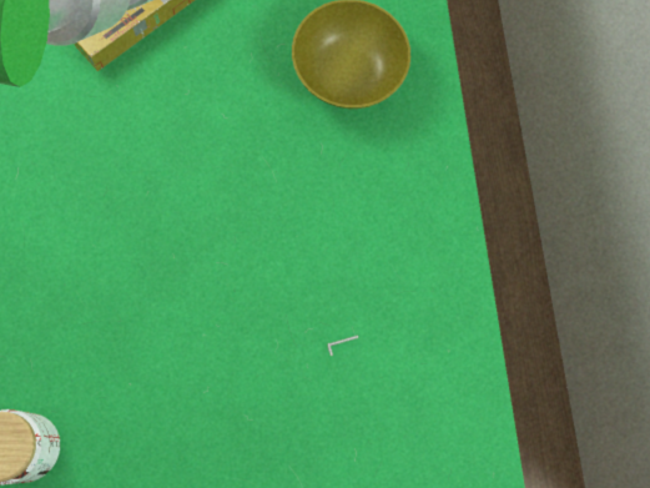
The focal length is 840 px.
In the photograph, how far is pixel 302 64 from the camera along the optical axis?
0.993m

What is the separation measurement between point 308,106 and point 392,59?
0.116 meters

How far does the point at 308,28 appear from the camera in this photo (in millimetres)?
993

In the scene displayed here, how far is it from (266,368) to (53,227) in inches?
11.40

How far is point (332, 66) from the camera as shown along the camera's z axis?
3.336ft

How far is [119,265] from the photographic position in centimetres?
94.9

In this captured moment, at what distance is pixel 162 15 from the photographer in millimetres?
1009

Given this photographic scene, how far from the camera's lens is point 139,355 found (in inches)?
36.45

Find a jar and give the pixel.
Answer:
(11, 447)

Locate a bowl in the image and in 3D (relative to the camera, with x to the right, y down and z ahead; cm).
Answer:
(351, 54), at (3.2, -23.2, 102.2)

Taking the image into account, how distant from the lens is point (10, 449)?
804mm

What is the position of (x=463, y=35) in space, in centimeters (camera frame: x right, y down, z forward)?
(31.1, -46.8, 187.1)

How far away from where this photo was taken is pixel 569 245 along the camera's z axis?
159.9 cm

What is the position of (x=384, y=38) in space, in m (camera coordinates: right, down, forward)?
(0.073, -0.249, 1.010)
